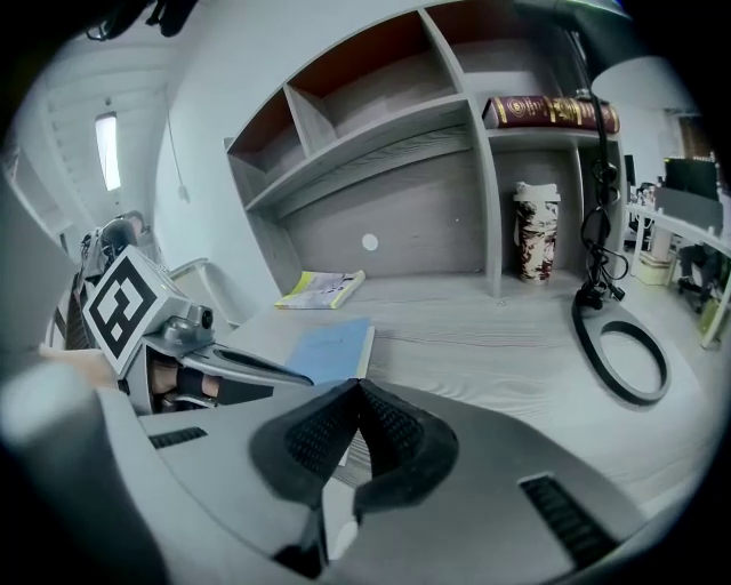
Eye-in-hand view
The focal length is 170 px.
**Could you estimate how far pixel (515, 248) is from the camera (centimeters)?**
Close to 31.1 cm.

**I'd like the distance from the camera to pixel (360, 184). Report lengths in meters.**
It's about 0.405 m away.

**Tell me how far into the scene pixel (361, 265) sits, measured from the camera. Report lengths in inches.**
The camera is 21.2 in from pixel (361, 265).

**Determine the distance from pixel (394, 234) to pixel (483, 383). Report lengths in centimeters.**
I'd say 38.9 cm.

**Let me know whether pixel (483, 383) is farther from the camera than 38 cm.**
No

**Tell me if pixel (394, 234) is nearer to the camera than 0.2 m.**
No

